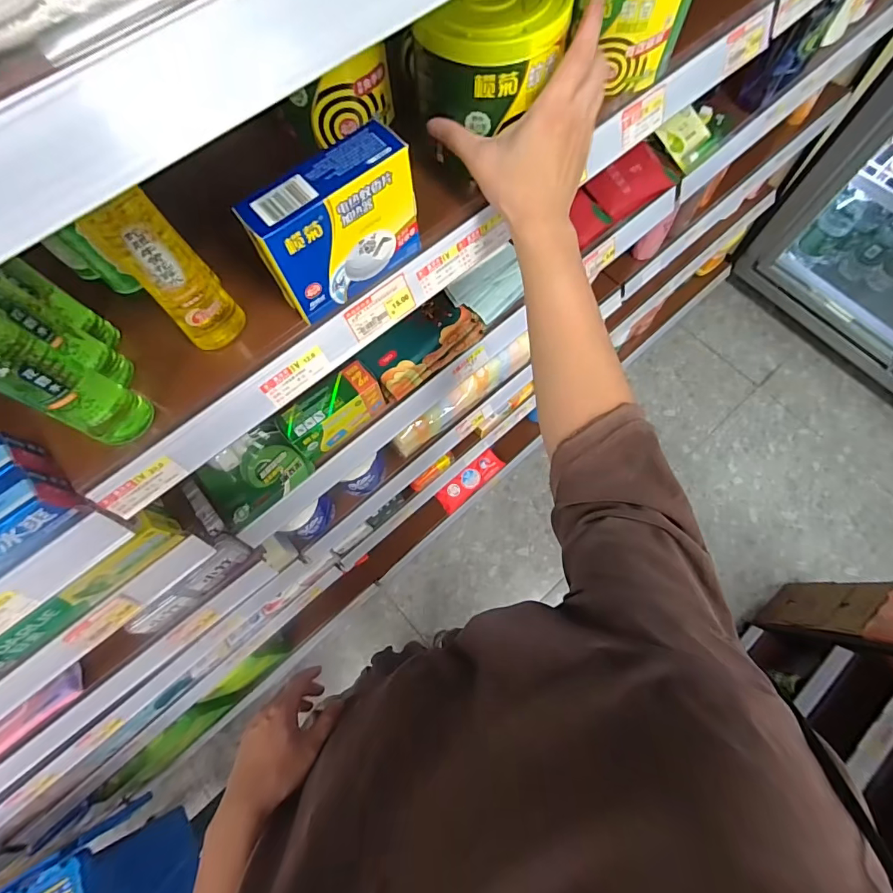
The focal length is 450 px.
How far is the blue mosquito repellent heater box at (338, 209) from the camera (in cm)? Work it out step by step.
Opposite edges: (254, 247), (409, 150)
Actual size ≈ 14.9 cm
Size in the image = √((409 − 254)² + (247 − 150)²) = 183 px
Depth = focal length × actual size / size in the image = 450 × 14.9 / 183 = 36.6 cm
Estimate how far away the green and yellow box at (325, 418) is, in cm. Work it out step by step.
Opposite edges: (292, 444), (375, 378)
Actual size ≈ 14.3 cm
Size in the image = √((375 − 292)² + (444 − 378)²) = 106 px
Depth = focal length × actual size / size in the image = 450 × 14.3 / 106 = 60.7 cm
